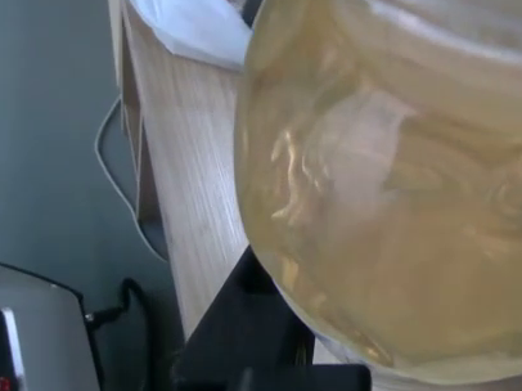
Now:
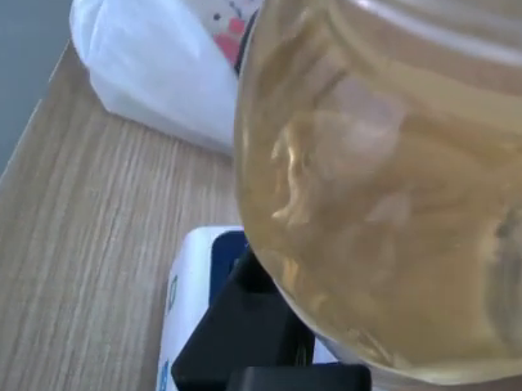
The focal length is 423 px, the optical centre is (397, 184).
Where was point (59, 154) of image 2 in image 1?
[161, 82]
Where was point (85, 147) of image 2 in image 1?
[170, 76]
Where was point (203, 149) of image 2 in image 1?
[228, 68]
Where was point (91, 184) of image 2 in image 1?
[183, 96]
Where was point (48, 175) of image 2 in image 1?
[162, 94]
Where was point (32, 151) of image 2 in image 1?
[148, 82]
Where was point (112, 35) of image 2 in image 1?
[171, 8]
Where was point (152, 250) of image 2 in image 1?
[226, 126]
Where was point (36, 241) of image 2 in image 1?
[175, 127]
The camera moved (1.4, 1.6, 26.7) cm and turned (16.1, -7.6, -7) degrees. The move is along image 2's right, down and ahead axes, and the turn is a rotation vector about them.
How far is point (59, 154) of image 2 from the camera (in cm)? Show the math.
Same point in image 1: (161, 82)
Lens distortion: small
Corrected for the turn = (161, 82) rotated by (-16.1, 7.6, 7) degrees = (242, 183)
Disparity in x = 242 − 59 = 183 px
Pixels from centre = 242 − 397 = -155 px
Depth = (focal length × move right − pixels from centre × move ahead) ÷ disparity = (423 × 1.4 − (-155) × 26.7) ÷ 183 = (592.2 − (-4138.5)) ÷ 183 = 4730.7 ÷ 183 = 25.9 cm
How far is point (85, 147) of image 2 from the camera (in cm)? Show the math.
Same point in image 1: (170, 76)
Lens distortion: small
Corrected for the turn = (170, 76) rotated by (-16.1, 7.6, 7) degrees = (251, 179)
Disparity in x = 251 − 85 = 166 px
Pixels from centre = 251 − 397 = -146 px
Depth = (focal length × move right − pixels from centre × move ahead) ÷ disparity = (423 × 1.4 − (-146) × 26.7) ÷ 166 = (592.2 − (-3898.2)) ÷ 166 = 4490.4 ÷ 166 = 27.1 cm
